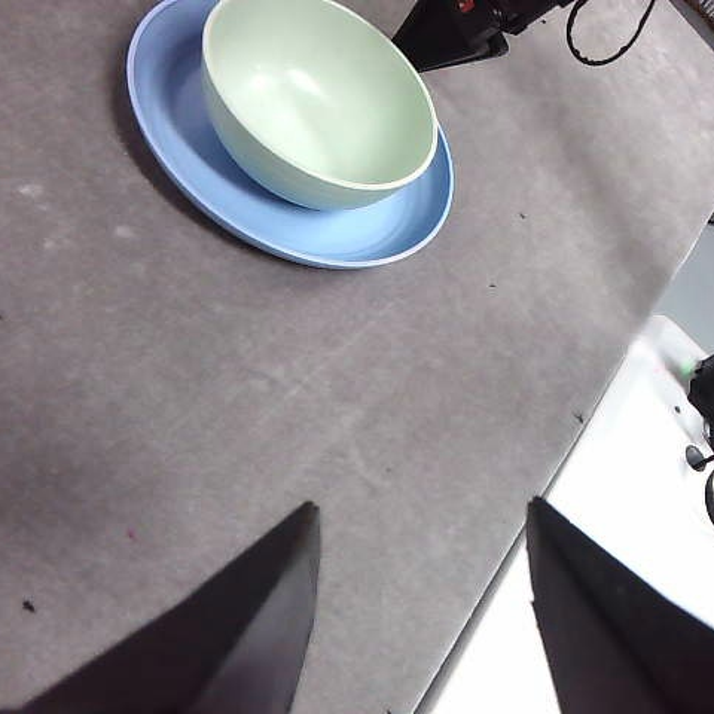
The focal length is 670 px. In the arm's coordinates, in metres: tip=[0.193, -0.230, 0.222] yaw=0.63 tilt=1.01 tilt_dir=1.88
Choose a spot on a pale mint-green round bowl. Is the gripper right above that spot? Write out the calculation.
Pale mint-green round bowl: at (320, 110)
Spot straight below the gripper: (207, 676)
Offset right in the picture ≈ 0.010 m
Offset up in the picture ≈ 0.332 m
Picture right, in the arm's axes = (cos(yaw), sin(yaw)) = (cos(0.63), sin(0.63)) = (0.808, 0.589)
Picture up, in the arm's axes = (-sin(yaw), cos(yaw)) = (-0.589, 0.808)
Move = offset right · picture right + offset up · picture up = 0.010 · (0.808, 0.589) + 0.332 · (-0.589, 0.808) = (-0.187, 0.274) m
Goal = tip + move = (0.193, -0.230) + (-0.187, 0.274) = (0.006, 0.044) m
Length of the move = √((-0.187)² + 0.274²) = 0.332 m
Lined up (within 0.02 m)? 0.332 ≥ 0.02, so no
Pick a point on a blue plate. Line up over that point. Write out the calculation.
Blue plate: at (377, 234)
Spot straight below the gripper: (207, 676)
Offset right in the picture ≈ 0.057 m
Offset up in the picture ≈ 0.252 m
Picture right, in the arm's axes = (cos(yaw), sin(yaw)) = (cos(0.63), sin(0.63)) = (0.808, 0.589)
Picture up, in the arm's axes = (-sin(yaw), cos(yaw)) = (-0.589, 0.808)
Move = offset right · picture right + offset up · picture up = 0.057 · (0.808, 0.589) + 0.252 · (-0.589, 0.808) = (-0.102, 0.237) m
Goal = tip + move = (0.193, -0.230) + (-0.102, 0.237) = (0.091, 0.007) m
Length of the move = √((-0.102)² + 0.237²) = 0.258 m
Already lined up (within 0.02 m)? 0.258 ≥ 0.02, so no
